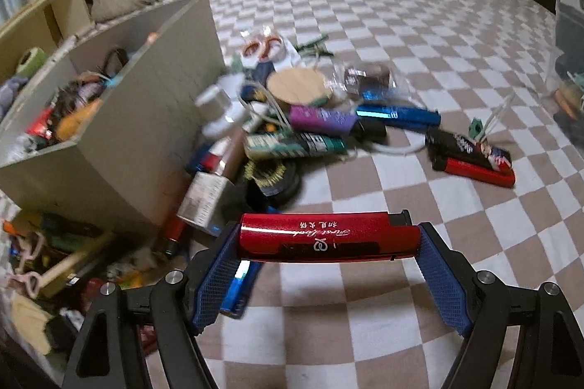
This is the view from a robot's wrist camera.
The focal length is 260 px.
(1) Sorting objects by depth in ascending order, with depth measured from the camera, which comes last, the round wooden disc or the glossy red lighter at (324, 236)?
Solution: the round wooden disc
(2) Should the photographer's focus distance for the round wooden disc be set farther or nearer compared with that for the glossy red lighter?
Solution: farther
